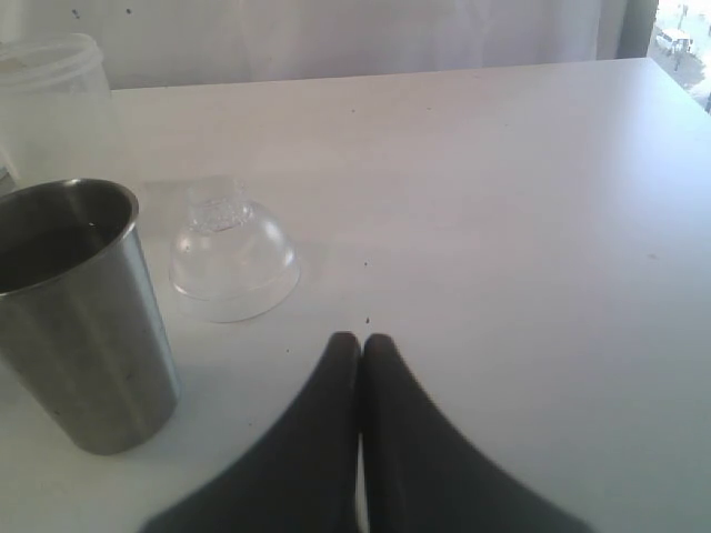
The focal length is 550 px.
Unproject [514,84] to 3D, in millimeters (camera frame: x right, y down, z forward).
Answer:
(196, -192, 671)

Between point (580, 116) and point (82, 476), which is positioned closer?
point (82, 476)

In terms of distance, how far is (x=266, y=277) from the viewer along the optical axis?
1.236 feet

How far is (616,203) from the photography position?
44.8 cm

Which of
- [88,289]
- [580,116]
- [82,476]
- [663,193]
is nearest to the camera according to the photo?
[88,289]

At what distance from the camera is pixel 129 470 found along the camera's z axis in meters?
0.289

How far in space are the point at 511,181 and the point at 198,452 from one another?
34.2cm

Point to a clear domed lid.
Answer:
[234,261]

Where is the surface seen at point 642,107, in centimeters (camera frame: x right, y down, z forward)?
(30.8, -14.4, 58.9)

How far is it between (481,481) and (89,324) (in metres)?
0.213

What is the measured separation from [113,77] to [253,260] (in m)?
0.593

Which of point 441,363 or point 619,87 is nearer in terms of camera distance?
point 441,363

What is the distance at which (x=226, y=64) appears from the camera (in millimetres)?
796

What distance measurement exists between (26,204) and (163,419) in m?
0.135

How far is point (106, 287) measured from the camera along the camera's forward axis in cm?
23.4

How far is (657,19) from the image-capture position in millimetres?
763

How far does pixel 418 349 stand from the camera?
340 mm

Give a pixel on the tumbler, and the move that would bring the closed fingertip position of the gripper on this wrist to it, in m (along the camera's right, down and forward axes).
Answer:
(78, 312), offset (-0.116, -0.005, 0.109)

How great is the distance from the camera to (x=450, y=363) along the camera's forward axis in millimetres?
328
